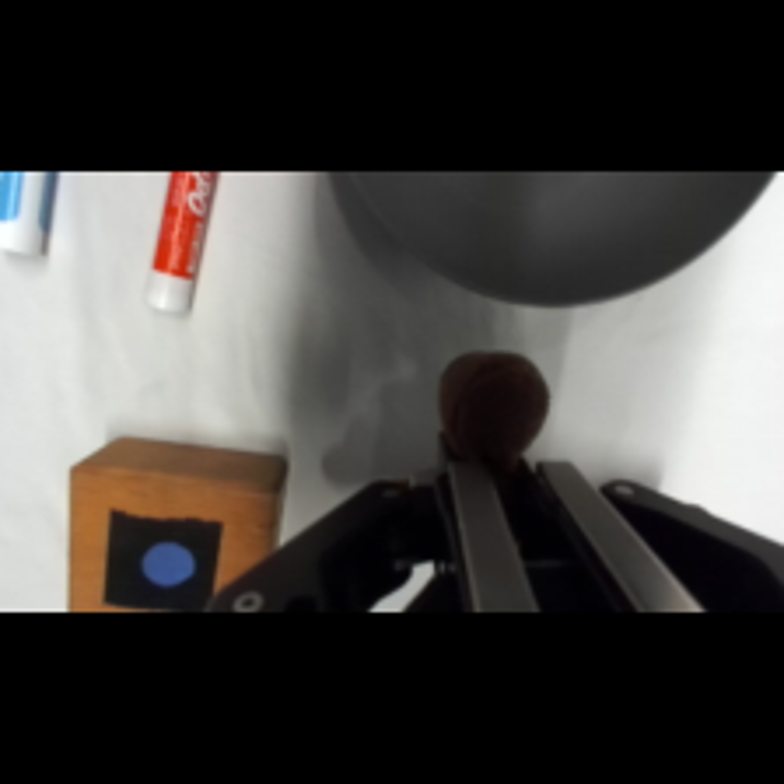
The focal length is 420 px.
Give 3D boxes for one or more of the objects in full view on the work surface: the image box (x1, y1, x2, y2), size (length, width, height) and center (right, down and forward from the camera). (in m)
red glue stick: [147, 172, 217, 312]; [0.063, 0.018, 0.016]; [-0.093, -0.068, 0.192] m

